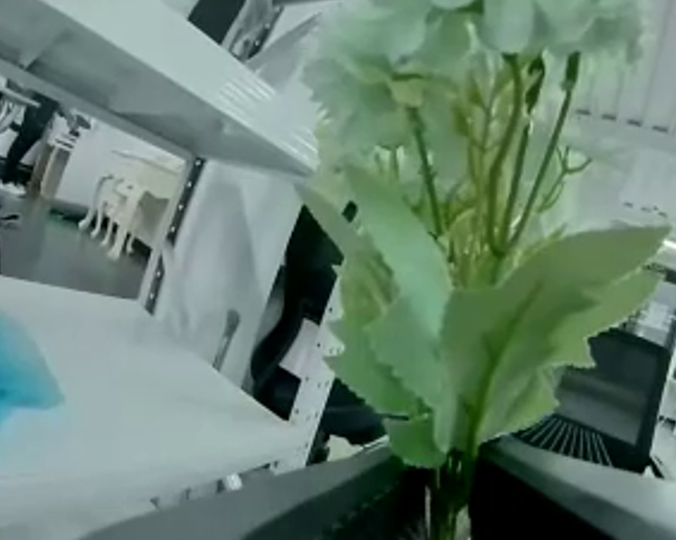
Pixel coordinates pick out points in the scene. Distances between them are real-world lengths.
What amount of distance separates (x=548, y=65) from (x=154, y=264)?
2.941 feet

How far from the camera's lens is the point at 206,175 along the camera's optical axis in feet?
2.717

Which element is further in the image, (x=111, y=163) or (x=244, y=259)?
(x=111, y=163)

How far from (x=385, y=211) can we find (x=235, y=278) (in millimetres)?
819

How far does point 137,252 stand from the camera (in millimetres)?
3029

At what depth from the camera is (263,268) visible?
89.9 centimetres

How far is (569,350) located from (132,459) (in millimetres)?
421

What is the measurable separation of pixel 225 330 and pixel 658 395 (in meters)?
1.144

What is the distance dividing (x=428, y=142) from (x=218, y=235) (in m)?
0.816

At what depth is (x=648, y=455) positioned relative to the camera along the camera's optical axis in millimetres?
641

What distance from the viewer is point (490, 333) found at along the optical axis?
0.266ft

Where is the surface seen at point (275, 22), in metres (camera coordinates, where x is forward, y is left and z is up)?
(0.792, 0.174, 0.589)

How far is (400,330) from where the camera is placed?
88mm

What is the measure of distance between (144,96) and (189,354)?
1.566 feet

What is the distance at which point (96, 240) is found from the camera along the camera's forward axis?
9.625 ft

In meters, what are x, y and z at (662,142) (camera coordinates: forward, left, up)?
(2.123, -2.624, 1.126)

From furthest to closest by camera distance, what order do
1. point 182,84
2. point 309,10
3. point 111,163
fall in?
point 111,163 → point 309,10 → point 182,84

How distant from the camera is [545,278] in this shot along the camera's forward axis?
77 millimetres

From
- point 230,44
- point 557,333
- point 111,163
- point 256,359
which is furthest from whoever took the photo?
point 111,163

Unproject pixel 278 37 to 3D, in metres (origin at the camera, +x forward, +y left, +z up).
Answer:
(0.797, 0.164, 0.551)

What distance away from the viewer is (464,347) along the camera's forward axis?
0.271 ft

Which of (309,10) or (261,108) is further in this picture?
(309,10)

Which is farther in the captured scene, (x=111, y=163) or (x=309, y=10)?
(x=111, y=163)
